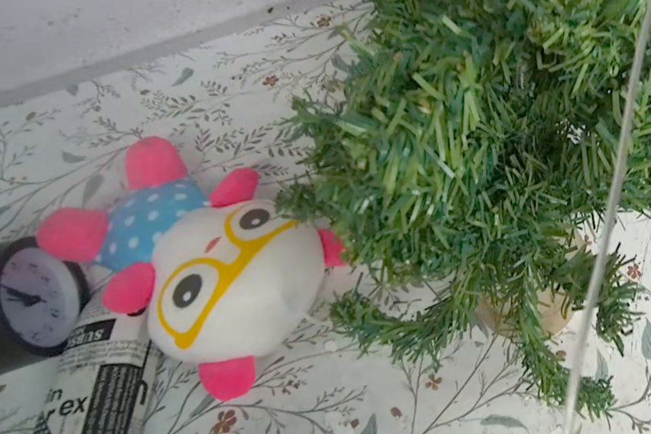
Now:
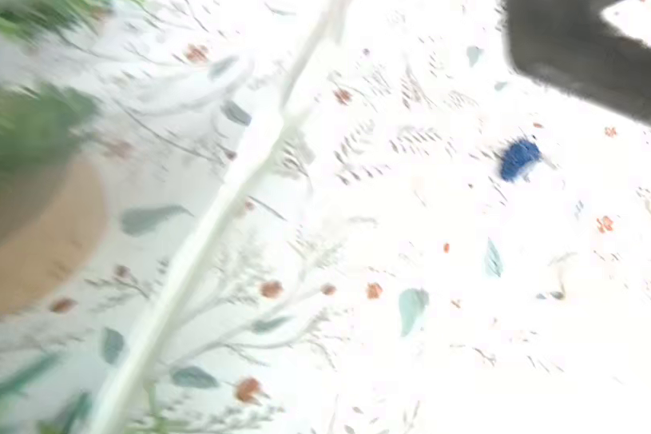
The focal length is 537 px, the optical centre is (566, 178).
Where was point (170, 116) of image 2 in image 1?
hidden
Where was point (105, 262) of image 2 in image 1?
hidden
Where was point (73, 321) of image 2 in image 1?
hidden
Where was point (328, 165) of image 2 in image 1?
hidden
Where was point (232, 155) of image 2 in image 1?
hidden
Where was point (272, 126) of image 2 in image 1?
hidden
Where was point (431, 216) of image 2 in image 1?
out of view
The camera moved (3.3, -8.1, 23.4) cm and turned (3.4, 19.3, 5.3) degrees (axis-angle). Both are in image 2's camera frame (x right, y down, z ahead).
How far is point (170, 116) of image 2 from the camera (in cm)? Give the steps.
Same point in image 1: hidden, so can't triangulate
Depth ≈ 34.6 cm
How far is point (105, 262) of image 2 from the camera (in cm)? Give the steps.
Same point in image 1: hidden, so can't triangulate
Depth ≈ 28.7 cm
